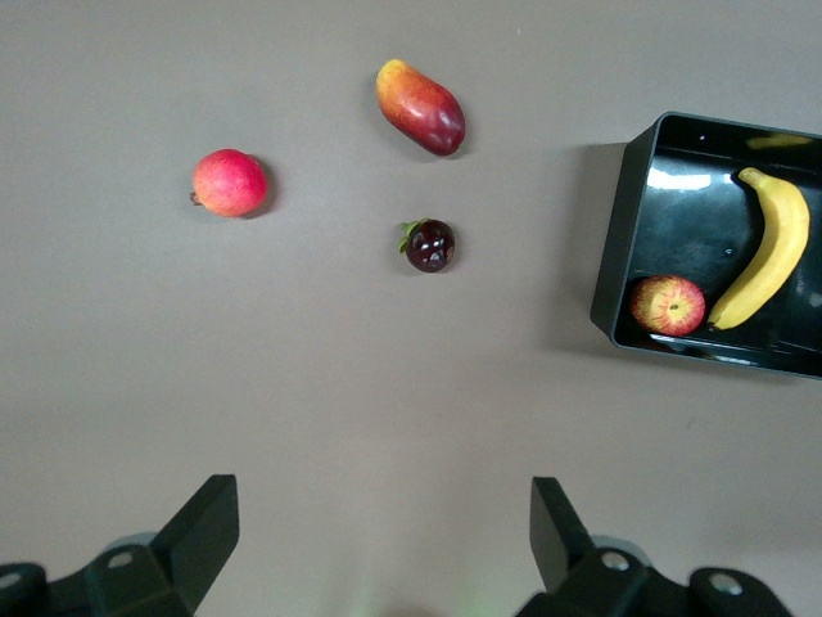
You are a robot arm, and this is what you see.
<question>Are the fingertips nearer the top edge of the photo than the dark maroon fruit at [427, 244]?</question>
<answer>no</answer>
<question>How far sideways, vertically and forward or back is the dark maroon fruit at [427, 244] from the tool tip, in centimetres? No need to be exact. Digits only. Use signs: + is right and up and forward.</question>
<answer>[2, 10, 41]</answer>
